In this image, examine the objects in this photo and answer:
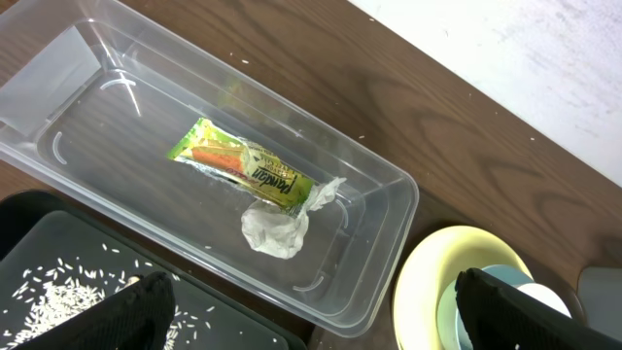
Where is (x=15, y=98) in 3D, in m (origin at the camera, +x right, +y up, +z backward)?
(-0.228, 0.059, -0.240)

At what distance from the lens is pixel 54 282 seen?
0.259m

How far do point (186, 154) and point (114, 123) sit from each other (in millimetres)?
78

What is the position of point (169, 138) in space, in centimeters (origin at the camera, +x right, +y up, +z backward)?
(-14.4, 3.7, -31.7)

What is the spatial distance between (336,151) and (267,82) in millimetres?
145

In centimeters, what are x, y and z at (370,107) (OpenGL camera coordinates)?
(7.2, 8.5, -39.4)

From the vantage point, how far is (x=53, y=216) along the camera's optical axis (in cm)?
27.2

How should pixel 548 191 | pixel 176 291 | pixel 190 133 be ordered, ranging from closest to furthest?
pixel 176 291
pixel 190 133
pixel 548 191

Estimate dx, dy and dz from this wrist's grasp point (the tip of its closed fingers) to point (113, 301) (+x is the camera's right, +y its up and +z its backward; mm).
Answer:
(-46, 4, 22)

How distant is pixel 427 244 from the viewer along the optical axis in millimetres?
344

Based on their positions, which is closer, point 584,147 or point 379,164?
point 379,164

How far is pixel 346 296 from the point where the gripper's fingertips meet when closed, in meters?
0.177

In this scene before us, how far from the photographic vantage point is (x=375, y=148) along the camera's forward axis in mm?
379

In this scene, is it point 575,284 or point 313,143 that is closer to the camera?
point 313,143

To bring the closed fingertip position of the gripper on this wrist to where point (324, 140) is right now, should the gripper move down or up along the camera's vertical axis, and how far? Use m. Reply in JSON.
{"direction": "up", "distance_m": 0.063}

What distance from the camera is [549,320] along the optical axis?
63mm

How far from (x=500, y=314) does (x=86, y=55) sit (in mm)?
353

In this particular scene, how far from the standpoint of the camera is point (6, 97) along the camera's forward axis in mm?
233

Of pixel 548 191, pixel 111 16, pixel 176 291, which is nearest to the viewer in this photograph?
pixel 111 16

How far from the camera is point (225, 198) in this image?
0.313 m

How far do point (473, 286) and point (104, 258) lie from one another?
0.976ft

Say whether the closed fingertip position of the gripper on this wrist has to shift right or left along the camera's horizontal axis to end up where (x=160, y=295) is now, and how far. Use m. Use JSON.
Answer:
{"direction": "left", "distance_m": 0.042}

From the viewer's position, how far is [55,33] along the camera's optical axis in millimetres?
243

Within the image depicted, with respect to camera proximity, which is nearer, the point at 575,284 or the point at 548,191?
the point at 575,284

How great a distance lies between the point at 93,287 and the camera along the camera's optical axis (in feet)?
0.868

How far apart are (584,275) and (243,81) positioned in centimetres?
47.9

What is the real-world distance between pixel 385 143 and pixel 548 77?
22.1 cm
